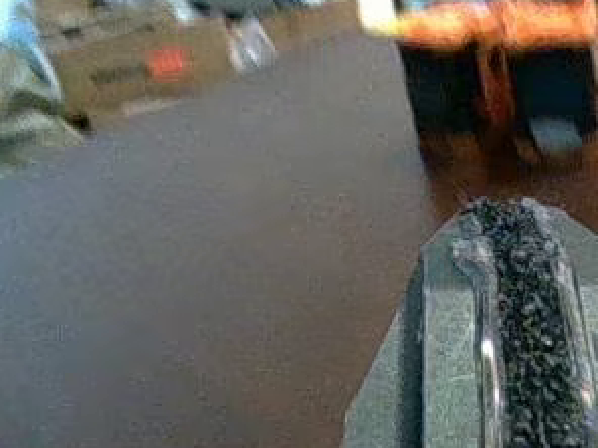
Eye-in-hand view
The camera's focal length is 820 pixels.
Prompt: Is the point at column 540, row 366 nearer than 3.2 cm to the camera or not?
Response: No.

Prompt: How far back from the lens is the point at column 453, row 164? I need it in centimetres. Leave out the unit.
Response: 51.2

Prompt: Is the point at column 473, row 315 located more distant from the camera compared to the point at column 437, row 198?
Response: No.

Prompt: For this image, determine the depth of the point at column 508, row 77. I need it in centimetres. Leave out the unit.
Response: 48.7

